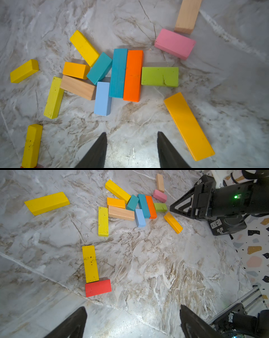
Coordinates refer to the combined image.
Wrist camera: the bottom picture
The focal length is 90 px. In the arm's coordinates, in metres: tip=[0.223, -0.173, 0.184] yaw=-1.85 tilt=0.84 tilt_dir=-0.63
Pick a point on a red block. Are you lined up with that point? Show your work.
Red block: at (98, 287)
Going straight down, the gripper lands at: (109, 297)
Gap right in the image ≈ -0.031 m
Gap up in the image ≈ 0.023 m
Image right, in the arm's axes = (cos(yaw), sin(yaw)) = (cos(-1.85), sin(-1.85)) = (-0.276, -0.961)
Image up, in the arm's axes = (-sin(yaw), cos(yaw)) = (0.961, -0.276)
Move = gap right × image right + gap up × image up = -0.031 × (-0.276, -0.961) + 0.023 × (0.961, -0.276) = (0.031, 0.023) m
New position = tip + move = (0.223, -0.173) + (0.031, 0.023) = (0.254, -0.150) m
Length of the move = √(0.031² + 0.023²) = 0.039 m
Lined up (within 0.02 m)? 0.039 ≥ 0.02, so no
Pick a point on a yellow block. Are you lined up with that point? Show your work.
Yellow block: at (90, 263)
Going straight down, the gripper lands at: (109, 297)
Gap right in the image ≈ -0.056 m
Gap up in the image ≈ 0.079 m
Image right, in the arm's axes = (cos(yaw), sin(yaw)) = (cos(-1.85), sin(-1.85)) = (-0.276, -0.961)
Image up, in the arm's axes = (-sin(yaw), cos(yaw)) = (0.961, -0.276)
Move = gap right × image right + gap up × image up = -0.056 × (-0.276, -0.961) + 0.079 × (0.961, -0.276) = (0.091, 0.032) m
New position = tip + move = (0.223, -0.173) + (0.091, 0.032) = (0.314, -0.141) m
Length of the move = √(0.091² + 0.032²) = 0.096 m
Lined up (within 0.02 m)? 0.096 ≥ 0.02, so no
